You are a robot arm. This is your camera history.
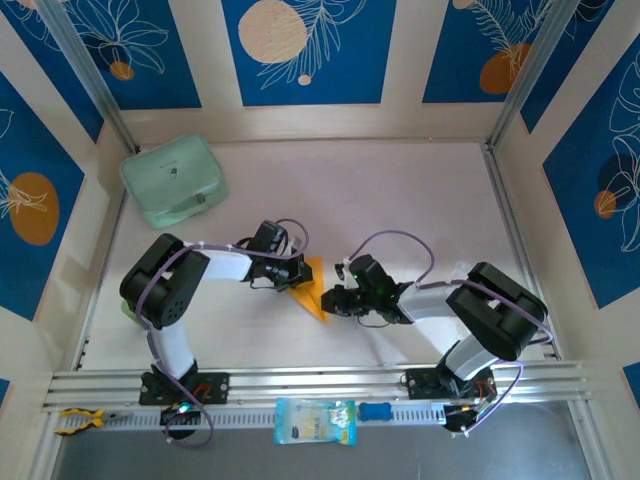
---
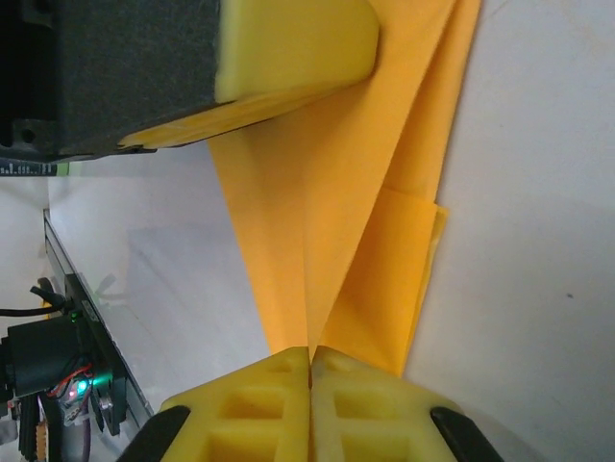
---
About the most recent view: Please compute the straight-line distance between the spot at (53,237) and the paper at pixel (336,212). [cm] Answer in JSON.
{"answer_cm": 57.3}
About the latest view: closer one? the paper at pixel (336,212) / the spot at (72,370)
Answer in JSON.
{"answer": "paper at pixel (336,212)"}
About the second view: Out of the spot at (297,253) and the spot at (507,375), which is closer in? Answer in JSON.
{"answer": "spot at (507,375)"}
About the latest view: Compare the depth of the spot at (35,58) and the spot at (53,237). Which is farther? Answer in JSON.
{"answer": "spot at (53,237)"}
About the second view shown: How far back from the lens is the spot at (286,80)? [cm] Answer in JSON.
{"answer_cm": 7.0}
